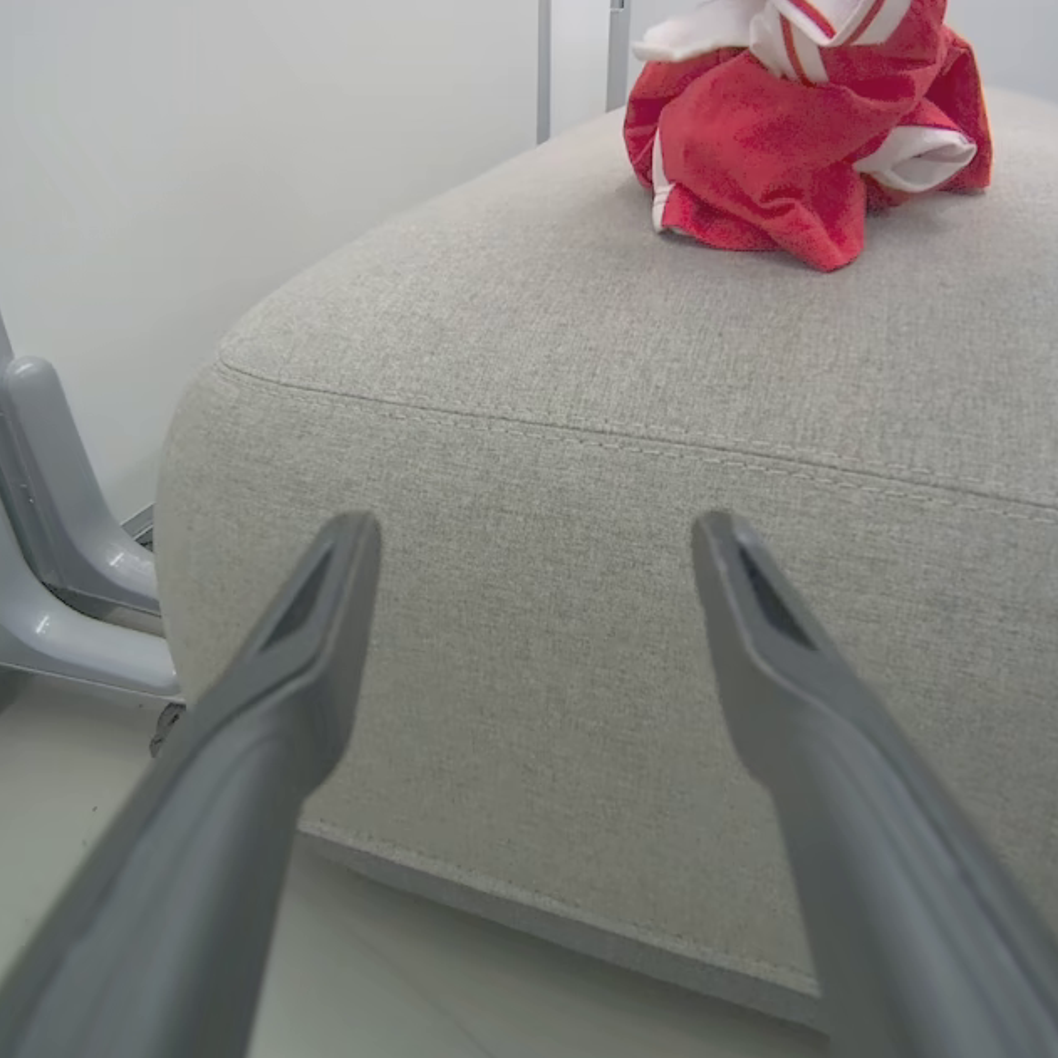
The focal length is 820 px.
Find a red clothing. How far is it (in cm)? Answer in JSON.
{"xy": [815, 116], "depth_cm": 30.5}
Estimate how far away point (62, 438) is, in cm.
57.6
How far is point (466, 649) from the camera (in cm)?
29.2
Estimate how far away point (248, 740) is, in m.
0.07
